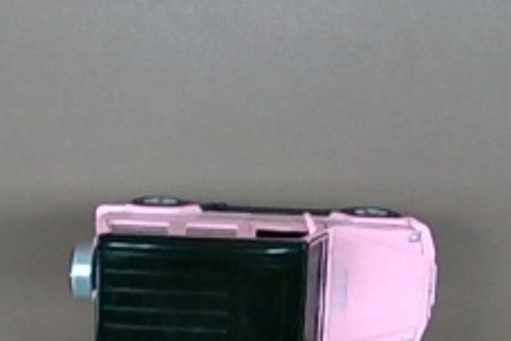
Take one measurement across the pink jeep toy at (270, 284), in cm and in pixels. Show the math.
Real span: about 13.0 cm
Opposite edges: (71, 274), (434, 293)
Span in the image = sqrt((434 - 71)^2 + (293 - 274)^2) = 363 px
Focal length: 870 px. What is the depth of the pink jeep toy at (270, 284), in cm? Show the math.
Depth = focal length * real span / span in the image = 870 * 13.0 / 363 = 31.2 cm
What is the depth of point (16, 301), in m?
0.344
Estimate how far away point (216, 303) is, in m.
0.294
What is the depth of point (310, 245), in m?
0.293
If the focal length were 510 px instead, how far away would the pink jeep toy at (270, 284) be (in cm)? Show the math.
Depth = focal length * real span / span in the image = 510 * 13.0 / 363 = 18.3 cm
